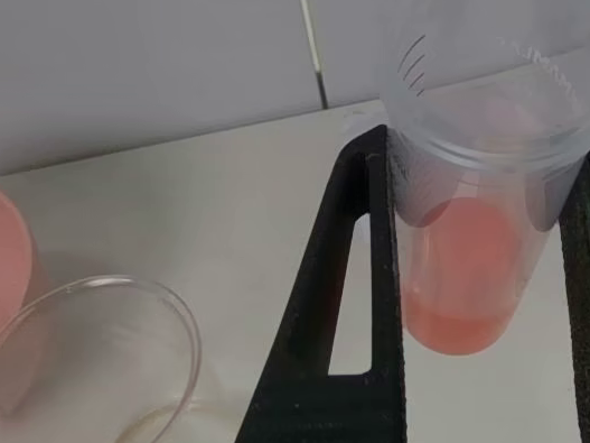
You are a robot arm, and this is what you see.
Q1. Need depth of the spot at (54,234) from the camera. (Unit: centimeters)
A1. About 45.0 cm.

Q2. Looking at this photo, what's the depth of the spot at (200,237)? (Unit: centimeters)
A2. It's 43.0 cm away.

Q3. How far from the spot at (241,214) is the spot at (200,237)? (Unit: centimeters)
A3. The distance is about 2.6 cm.

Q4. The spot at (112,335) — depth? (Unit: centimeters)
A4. Depth: 31.5 cm.

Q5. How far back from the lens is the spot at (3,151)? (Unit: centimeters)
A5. Roughly 47.3 cm from the viewpoint.

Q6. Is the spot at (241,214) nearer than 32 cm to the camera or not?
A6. nope

